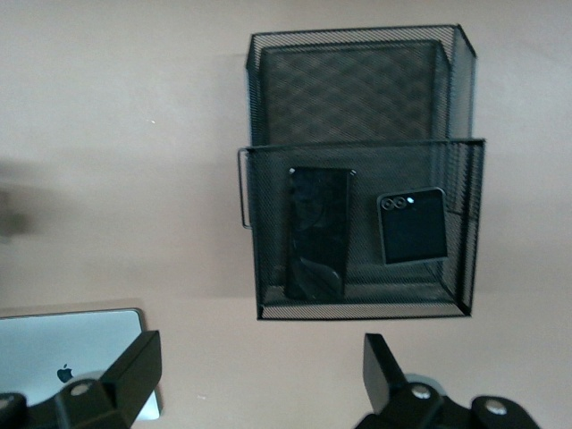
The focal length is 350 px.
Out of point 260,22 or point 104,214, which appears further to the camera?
point 104,214

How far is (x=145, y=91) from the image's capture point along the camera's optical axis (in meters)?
0.50

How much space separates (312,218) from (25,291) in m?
0.52

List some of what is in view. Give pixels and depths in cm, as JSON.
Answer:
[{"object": "long phone", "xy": [317, 232], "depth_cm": 39.1}, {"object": "squarish phone", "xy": [411, 225], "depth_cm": 38.0}]

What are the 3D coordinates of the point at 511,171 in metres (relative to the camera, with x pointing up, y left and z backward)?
(0.066, -0.330, -0.507)

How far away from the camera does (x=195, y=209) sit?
53.7cm

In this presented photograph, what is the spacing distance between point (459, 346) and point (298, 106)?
468 mm

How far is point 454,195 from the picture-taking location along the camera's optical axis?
412mm

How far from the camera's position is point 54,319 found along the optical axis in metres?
0.58

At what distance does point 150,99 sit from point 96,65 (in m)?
0.09

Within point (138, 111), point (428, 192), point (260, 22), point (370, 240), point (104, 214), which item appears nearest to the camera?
point (428, 192)

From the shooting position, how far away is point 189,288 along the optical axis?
1.856 ft

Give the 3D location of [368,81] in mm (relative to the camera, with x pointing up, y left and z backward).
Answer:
(189, -113, -486)

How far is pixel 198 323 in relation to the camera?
0.58 metres

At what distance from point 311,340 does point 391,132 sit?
35.7 centimetres

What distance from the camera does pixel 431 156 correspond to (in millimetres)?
381

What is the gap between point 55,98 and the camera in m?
0.51

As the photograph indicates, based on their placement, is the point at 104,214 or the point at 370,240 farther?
the point at 104,214
